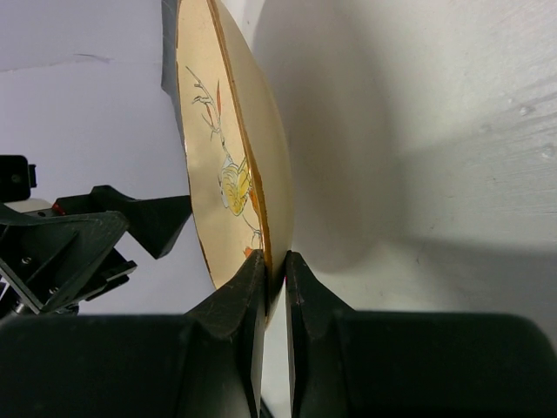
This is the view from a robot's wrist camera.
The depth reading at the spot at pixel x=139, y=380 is thirty-one millimetres.
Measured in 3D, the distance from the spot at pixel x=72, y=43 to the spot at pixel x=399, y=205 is eight hundred twenty millimetres.
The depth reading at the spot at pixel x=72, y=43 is seven hundred eleven millimetres.
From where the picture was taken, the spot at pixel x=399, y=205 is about one hundred thirty-six millimetres away.
